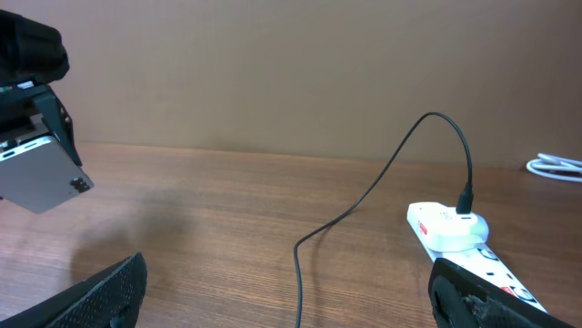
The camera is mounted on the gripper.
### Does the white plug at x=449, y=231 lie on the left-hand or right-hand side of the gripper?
My answer: right.

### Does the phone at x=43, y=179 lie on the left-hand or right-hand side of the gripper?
My answer: left.

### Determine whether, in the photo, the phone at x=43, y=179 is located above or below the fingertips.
In the photo, the phone at x=43, y=179 is above the fingertips.

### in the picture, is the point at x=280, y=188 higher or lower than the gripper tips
The point at x=280, y=188 is higher in the picture.

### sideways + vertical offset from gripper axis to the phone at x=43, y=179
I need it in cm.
Move the gripper 25.2 centimeters left and 6.8 centimeters down.

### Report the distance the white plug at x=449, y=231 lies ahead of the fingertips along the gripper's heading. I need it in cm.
The white plug at x=449, y=231: 18.6 centimeters.

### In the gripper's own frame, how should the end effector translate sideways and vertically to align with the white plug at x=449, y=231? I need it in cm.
Move 17.3 centimeters right and 12.7 centimeters down.

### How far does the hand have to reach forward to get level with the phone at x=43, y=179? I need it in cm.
19.2 centimeters more.

